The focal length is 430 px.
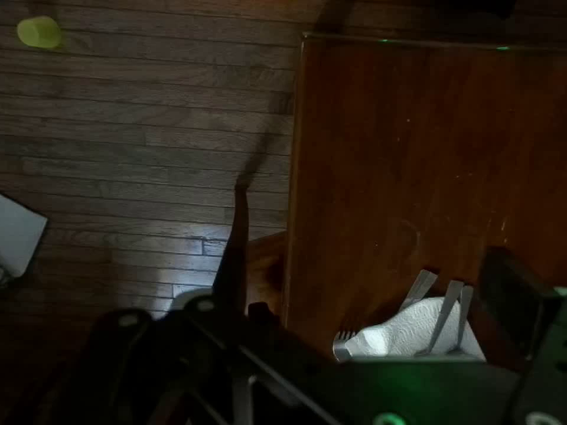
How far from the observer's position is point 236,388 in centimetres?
9.6

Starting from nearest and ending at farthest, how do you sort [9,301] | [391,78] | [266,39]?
[391,78] < [266,39] < [9,301]

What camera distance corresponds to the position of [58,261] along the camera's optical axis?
1443 mm

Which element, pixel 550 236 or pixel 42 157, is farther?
pixel 42 157

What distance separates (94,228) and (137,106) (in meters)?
0.44

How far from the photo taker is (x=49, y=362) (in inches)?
63.86

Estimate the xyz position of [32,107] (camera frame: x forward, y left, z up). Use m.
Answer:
(1.230, 0.714, 0.300)

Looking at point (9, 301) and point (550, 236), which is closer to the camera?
point (550, 236)

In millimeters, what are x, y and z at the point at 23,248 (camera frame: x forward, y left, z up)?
(1420, 855, -120)

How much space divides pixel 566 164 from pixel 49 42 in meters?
1.20

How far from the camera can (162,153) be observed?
128.2 cm

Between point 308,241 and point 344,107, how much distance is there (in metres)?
0.15

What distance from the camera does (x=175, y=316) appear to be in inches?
4.56

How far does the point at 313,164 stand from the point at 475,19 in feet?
2.79

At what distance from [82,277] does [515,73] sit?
4.721ft

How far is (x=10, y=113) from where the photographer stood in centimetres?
123.9

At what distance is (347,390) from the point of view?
7.7 cm

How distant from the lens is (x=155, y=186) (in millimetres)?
1329

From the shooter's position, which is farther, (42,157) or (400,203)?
(42,157)

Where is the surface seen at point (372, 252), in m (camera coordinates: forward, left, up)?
(0.481, -0.099, -0.044)

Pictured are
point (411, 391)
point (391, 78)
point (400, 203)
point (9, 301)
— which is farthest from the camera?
point (9, 301)

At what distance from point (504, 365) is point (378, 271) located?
0.22m

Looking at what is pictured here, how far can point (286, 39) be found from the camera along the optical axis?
1.12m
